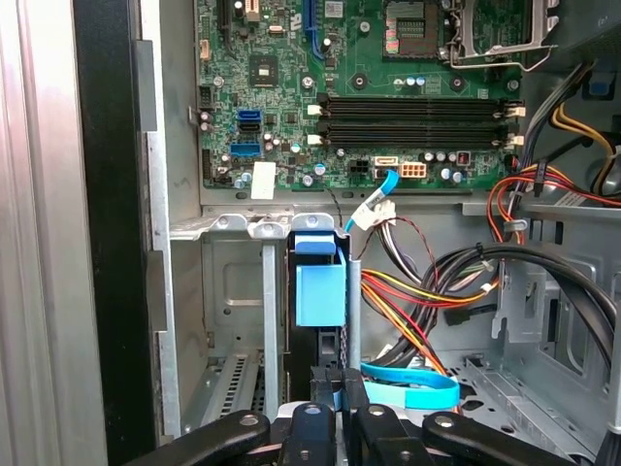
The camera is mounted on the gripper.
Query: What depth does the camera see the point at (x=388, y=159) at?
Result: 28.9 cm
Query: What depth does the camera see the point at (x=415, y=49) at?
Result: 28.4 cm
Query: What depth does the camera see the point at (x=150, y=98) at?
Result: 13.8 cm
Query: What depth does the camera see the point at (x=176, y=449) at?
Result: 8.7 cm
Query: What depth does the camera see the point at (x=176, y=16) at?
Result: 23.8 cm
Query: What depth does the camera see the point at (x=349, y=45) at?
Result: 28.2 cm
Query: Tell me the distance from the viewpoint to the point at (x=291, y=78).
Result: 28.3 cm
